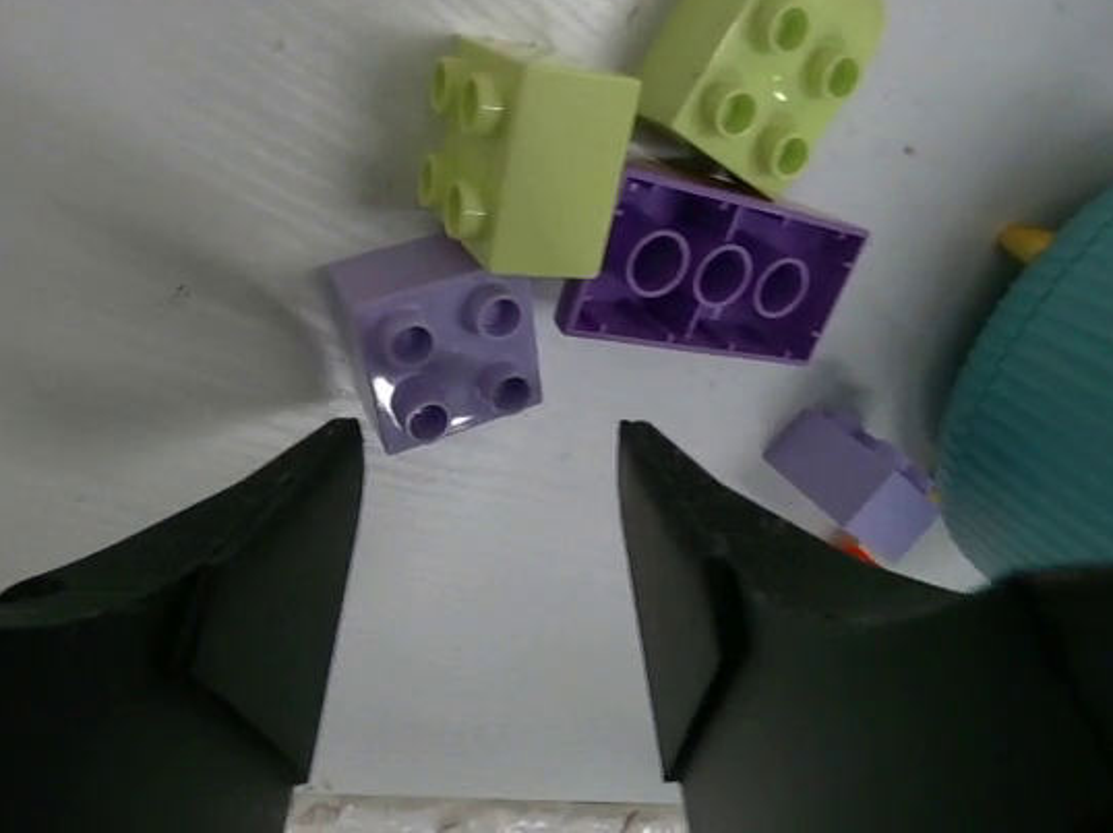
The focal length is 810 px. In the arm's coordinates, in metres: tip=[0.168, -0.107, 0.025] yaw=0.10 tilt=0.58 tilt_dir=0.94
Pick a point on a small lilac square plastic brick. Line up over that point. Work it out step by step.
Small lilac square plastic brick: at (439, 344)
Where the gripper would land: (485, 436)
Offset right in the picture: about -0.008 m
Offset up in the picture: about 0.022 m
Picture right, in the arm's axes = (cos(yaw), sin(yaw)) = (cos(0.10), sin(0.10)) = (0.995, 0.100)
Picture up, in the arm's axes = (-sin(yaw), cos(yaw)) = (-0.100, 0.995)
Move = offset right * picture right + offset up * picture up = -0.008 * (0.995, 0.100) + 0.022 * (-0.100, 0.995) = (-0.010, 0.021) m
New position = tip + move = (0.168, -0.107) + (-0.010, 0.021) = (0.158, -0.086) m
Distance to move = sqrt((-0.010)^2 + 0.021^2) = 0.023 m
Lined up already (within 0.02 m)? 0.023 >= 0.02, so no
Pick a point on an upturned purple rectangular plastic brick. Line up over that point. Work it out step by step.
Upturned purple rectangular plastic brick: at (714, 280)
Where the gripper would land: (485, 436)
Offset right in the picture: about 0.049 m
Offset up in the picture: about 0.022 m
Picture right, in the arm's axes = (cos(yaw), sin(yaw)) = (cos(0.10), sin(0.10)) = (0.995, 0.100)
Picture up, in the arm's axes = (-sin(yaw), cos(yaw)) = (-0.100, 0.995)
Move = offset right * picture right + offset up * picture up = 0.049 * (0.995, 0.100) + 0.022 * (-0.100, 0.995) = (0.047, 0.027) m
New position = tip + move = (0.168, -0.107) + (0.047, 0.027) = (0.215, -0.080) m
Distance to move = sqrt(0.047^2 + 0.027^2) = 0.054 m
Lined up already (within 0.02 m)? 0.054 >= 0.02, so no
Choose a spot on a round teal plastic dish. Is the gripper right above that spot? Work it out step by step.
Round teal plastic dish: at (1070, 399)
Where the gripper would land: (485, 436)
Offset right in the picture: about 0.140 m
Offset up in the picture: about -0.016 m (measured in the arm's xy plane; from this camera angle, the point appears above the landing spot)
Picture right, in the arm's axes = (cos(yaw), sin(yaw)) = (cos(0.10), sin(0.10)) = (0.995, 0.100)
Picture up, in the arm's axes = (-sin(yaw), cos(yaw)) = (-0.100, 0.995)
Move = offset right * picture right + offset up * picture up = 0.140 * (0.995, 0.100) + (-0.016) * (-0.100, 0.995) = (0.141, -0.002) m
New position = tip + move = (0.168, -0.107) + (0.141, -0.002) = (0.309, -0.109) m
Distance to move = sqrt(0.141^2 + (-0.002)^2) = 0.141 m
Lined up (within 0.02 m)? 0.141 >= 0.02, so no
